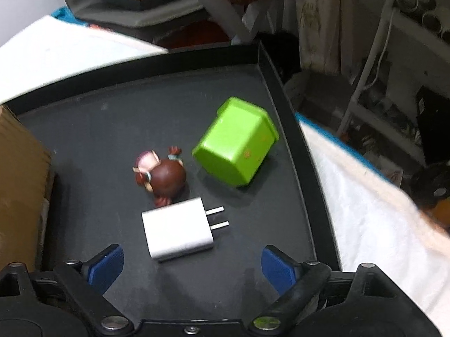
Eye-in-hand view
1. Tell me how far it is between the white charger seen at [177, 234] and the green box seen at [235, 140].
About 7.4 centimetres, straight-line.
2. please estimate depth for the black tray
The depth is 24.9 centimetres.
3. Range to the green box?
17.1 centimetres or so.
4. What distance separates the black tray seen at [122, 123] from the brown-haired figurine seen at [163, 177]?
Approximately 9.8 centimetres.
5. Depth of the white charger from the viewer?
Looks like 17.1 centimetres.
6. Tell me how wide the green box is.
About 4.6 centimetres across.
